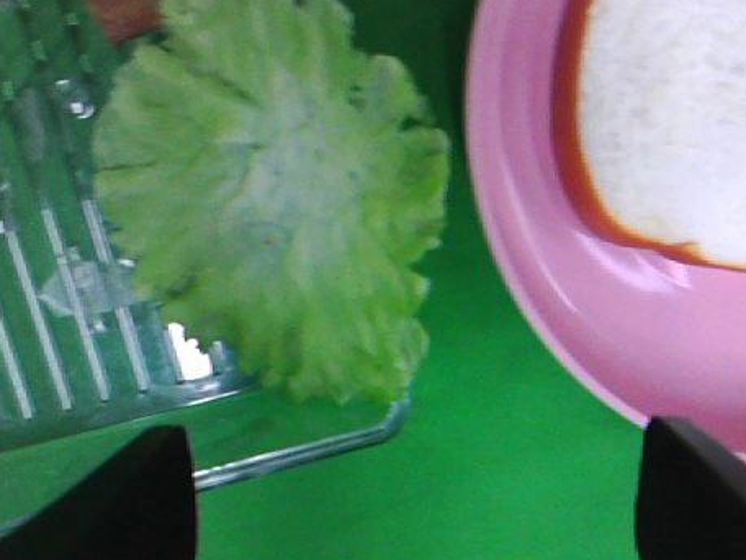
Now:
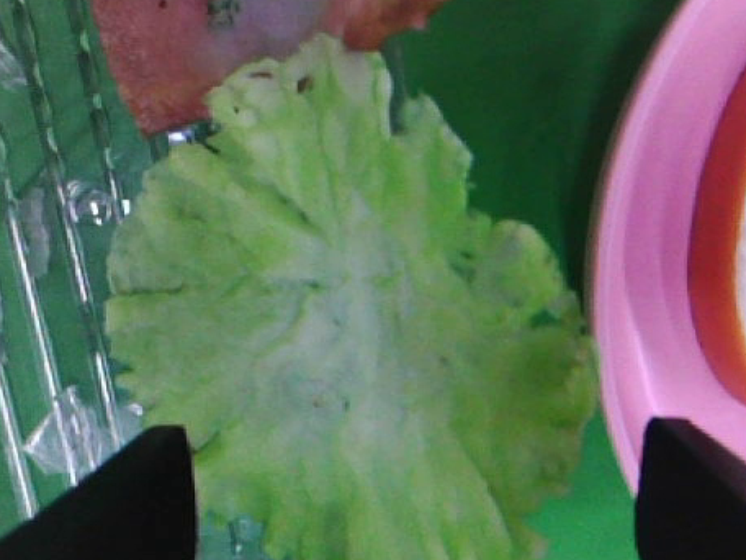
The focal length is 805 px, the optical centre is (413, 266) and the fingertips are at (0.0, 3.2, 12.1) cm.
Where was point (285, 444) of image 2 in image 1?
[247, 278]
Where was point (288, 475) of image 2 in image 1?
[252, 304]
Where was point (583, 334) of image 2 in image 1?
[437, 129]
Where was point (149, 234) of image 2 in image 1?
[124, 121]
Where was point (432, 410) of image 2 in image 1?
[347, 215]
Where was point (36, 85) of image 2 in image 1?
[23, 7]
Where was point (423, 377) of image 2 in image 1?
[339, 193]
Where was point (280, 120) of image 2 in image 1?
[215, 16]
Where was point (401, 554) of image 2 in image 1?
[339, 340]
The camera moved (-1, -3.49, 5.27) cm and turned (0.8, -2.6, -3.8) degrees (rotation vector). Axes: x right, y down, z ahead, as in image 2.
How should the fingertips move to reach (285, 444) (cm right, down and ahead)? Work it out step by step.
Match in image 1: (247, 278)
Lens distortion: small
Corrected for the turn = (247, 278) rotated by (-0.8, 2.6, 3.8) degrees = (284, 279)
Disparity in y = 279 - 444 = -165 px
Pixels from centre = 279 - 266 = 13 px
Depth = (focal length · move down - pixels from centre · move ahead) / disparity = (805 · (-3.49) - 13 · 5.27) / (-165) = (-2809.45 - 68.51) / (-165) = -2877.96 / (-165) = 17.4 cm
Right of the camera = (x - centre x) · depth / focal length = (285 - 413) · 17.4 / 805 = -2.8 cm
Down from the camera = (y - centre y) · depth / focal length = (444 - 266) · 17.4 / 805 = 3.8 cm
From the fingertips = (right, down, depth) - fingertips = (-2.8, 3.8, 17.4) - (0.0, 3.2, 12.1) = (-2.8, 0.6, 5.3) cm
Between the fingers? no
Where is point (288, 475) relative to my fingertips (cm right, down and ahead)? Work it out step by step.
Match in image 1: (252, 304)
Lens distortion: small
Corrected for the turn = (252, 304) rotated by (-0.8, 2.6, 3.8) degrees = (287, 305)
Disparity in y = 305 - 475 = -170 px
Pixels from centre = 305 - 266 = 39 px
Depth = (focal length · move down - pixels from centre · move ahead) / disparity = (805 · (-3.49) - 39 · 5.27) / (-170) = (-2809.45 - 205.53) / (-170) = -3014.98 / (-170) = 17.7 cm
Right of the camera = (x - centre x) · depth / focal length = (288 - 413) · 17.7 / 805 = -2.7 cm
Down from the camera = (y - centre y) · depth / focal length = (475 - 266) · 17.7 / 805 = 4.6 cm
From the fingertips = (right, down, depth) - fingertips = (-2.7, 4.6, 17.7) - (0.0, 3.2, 12.1) = (-2.7, 1.4, 5.6) cm
Between the fingers? no
